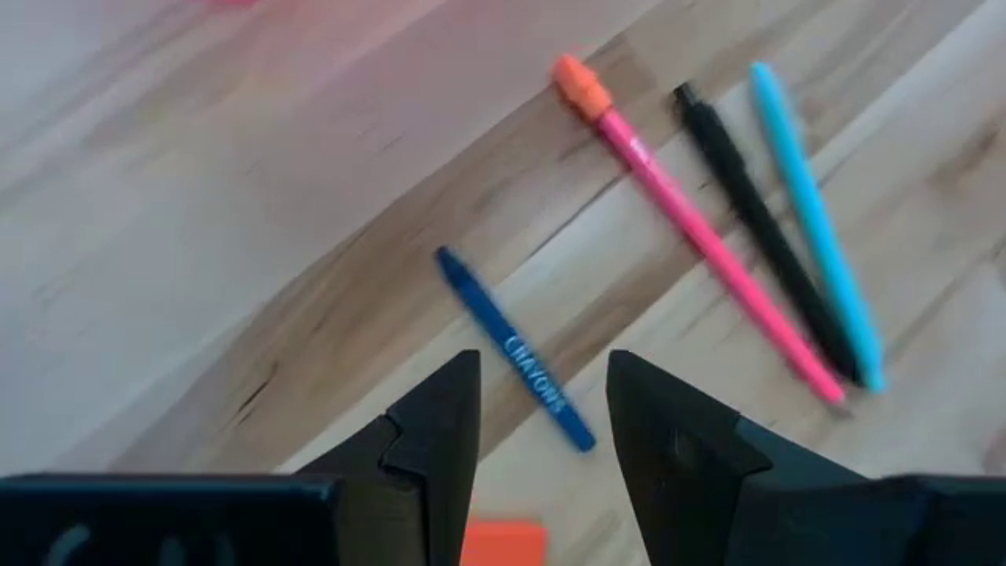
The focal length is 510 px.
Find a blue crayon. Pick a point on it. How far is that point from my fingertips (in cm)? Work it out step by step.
Where the fingertips would meet: at (553, 377), depth ≈ 11.0 cm
Blue crayon: at (513, 348), depth ≈ 17.9 cm
Forward = object depth - fingertip depth = 17.9 - 11.0 = 6.9 cm
Right of the fingertips ≈ -0.8 cm
Down from the fingertips ≈ 0.2 cm
Distance = sqrt(forward^2 + right^2 + down^2) = sqrt(6.9^2 + (-0.8)^2 + 0.2^2) = 6.9 cm
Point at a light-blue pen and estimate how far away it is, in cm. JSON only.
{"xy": [815, 220], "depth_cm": 20.8}
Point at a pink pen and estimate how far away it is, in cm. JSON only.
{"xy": [700, 220], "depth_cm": 19.4}
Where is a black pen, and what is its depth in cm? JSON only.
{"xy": [766, 220], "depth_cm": 20.1}
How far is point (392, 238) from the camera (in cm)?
17.2
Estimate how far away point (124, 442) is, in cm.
15.5
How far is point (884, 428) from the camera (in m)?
0.220
